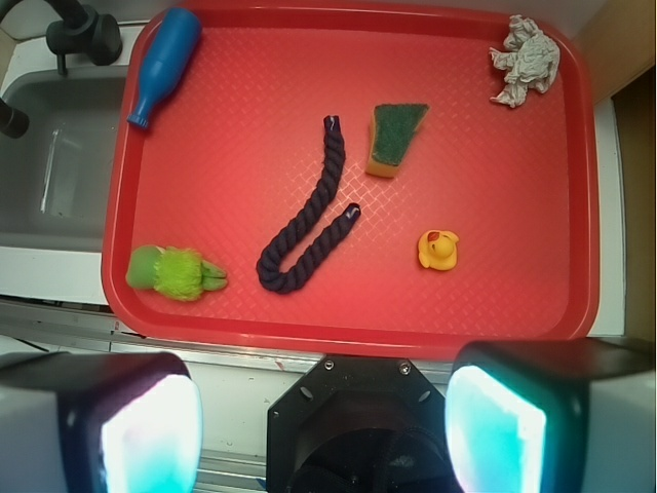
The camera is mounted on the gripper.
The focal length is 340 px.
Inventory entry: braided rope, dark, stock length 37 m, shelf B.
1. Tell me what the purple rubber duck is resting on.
The duck is yellow; it's on a red tray.
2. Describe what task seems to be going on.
Probably picking up assorted objects from a tray.
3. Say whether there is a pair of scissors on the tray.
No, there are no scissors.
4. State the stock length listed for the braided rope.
37 m
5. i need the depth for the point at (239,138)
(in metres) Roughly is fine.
0.29 m
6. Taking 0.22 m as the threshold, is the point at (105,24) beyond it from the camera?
yes
